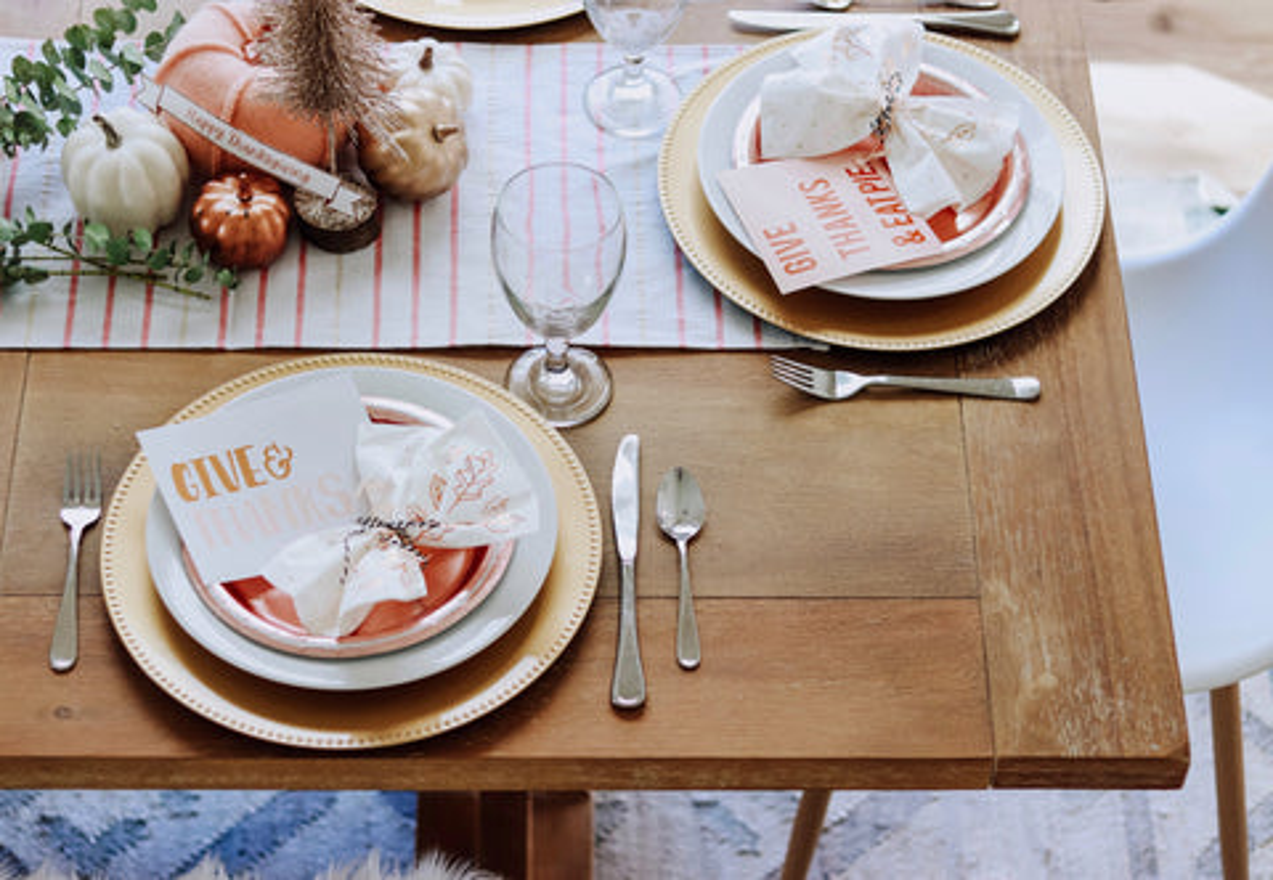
- Hey, how wide's the gold charger plate at pixel [356, 706]?
- 0.32 metres
- Hey, how wide's the white dinner plate at pixel [401, 658]?
- 0.25 metres
- Hey, how wide's the terracotta plate at pixel [388, 616]?
- 0.19 metres
- Hey, how wide's the folded white napkin at pixel [407, 520]?
- 0.12 metres
- What's the end-to-end length of the silver knife at pixel [929, 19]?
- 0.24 metres
- Which of the two, the white dinner plate at pixel [401, 658] or the silver knife at pixel [929, 19], is further from the camera?
- the silver knife
